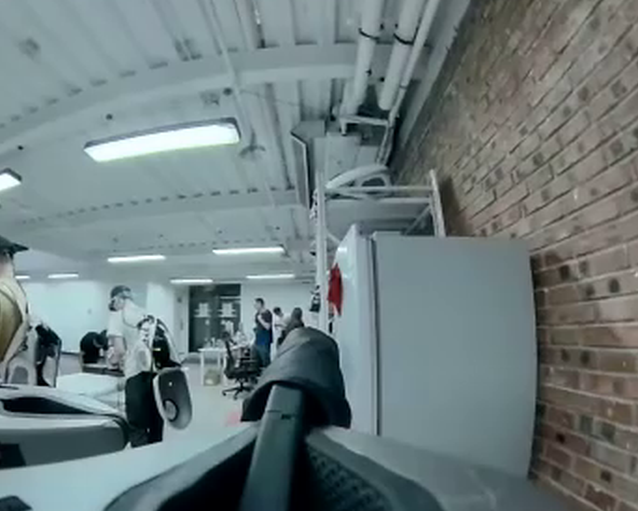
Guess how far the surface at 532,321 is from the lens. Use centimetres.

71.2

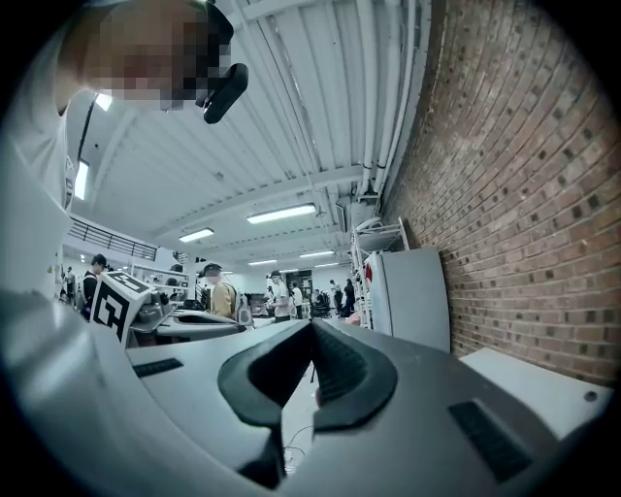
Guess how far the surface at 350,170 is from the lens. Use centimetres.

190.8

